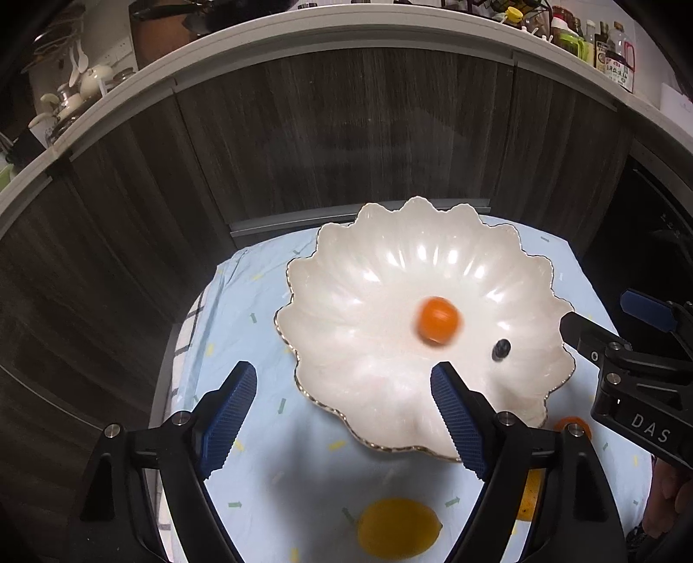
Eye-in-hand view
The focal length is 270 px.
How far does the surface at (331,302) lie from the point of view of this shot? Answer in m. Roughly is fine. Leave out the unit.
0.28

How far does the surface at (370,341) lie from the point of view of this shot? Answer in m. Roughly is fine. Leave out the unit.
0.27

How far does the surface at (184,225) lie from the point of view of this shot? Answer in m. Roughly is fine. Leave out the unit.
0.51

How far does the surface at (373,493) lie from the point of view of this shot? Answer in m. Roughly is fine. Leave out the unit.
0.18

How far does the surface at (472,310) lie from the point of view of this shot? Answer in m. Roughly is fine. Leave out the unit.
0.28

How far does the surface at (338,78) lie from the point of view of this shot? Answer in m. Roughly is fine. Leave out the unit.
0.31

